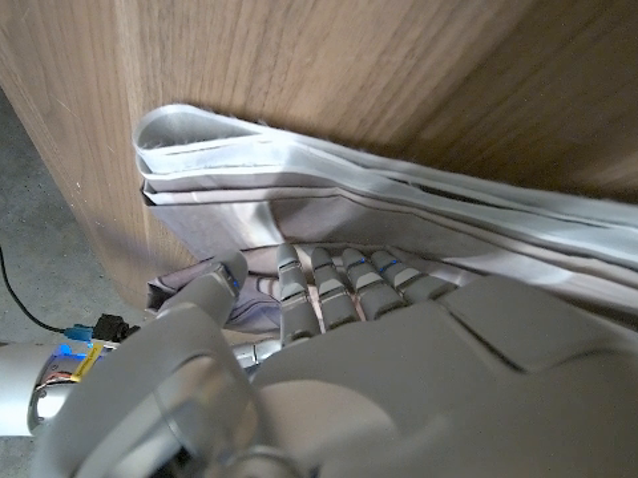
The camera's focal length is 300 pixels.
Prompt: Tell me how far into the scene point (162, 61) sits, measured from the camera. Answer in cm. No need to be exact. Tell me briefly.
Response: I'd estimate 14 centimeters.

Prompt: Which is further into the scene, point (507, 156) or point (521, 41)? Tell me briefly.
Response: I'd go with point (507, 156).

Prompt: What distance separates point (331, 63) from the camera (cm)? No need to be exact. Tell me briefly.
Response: 11 centimeters, roughly.

Prompt: i need the depth for point (612, 182)
Answer in cm. No need to be exact. Tell me briefly.
Response: It's about 11 centimeters away.

Prompt: how far away is point (612, 182) from point (331, 63)
Answer in cm. No need to be exact. Tell me briefly.
Response: Straight line: 11 centimeters.

Prompt: what is distance of point (578, 165) to the camera
Answer in cm. No need to be exact. Tell me briefly.
Response: The depth is 11 centimeters.

Prompt: Could you work out the distance between point (162, 61) and point (507, 156) (cm)? No need to be exact. Tell me briefly.
Response: approx 15 centimeters

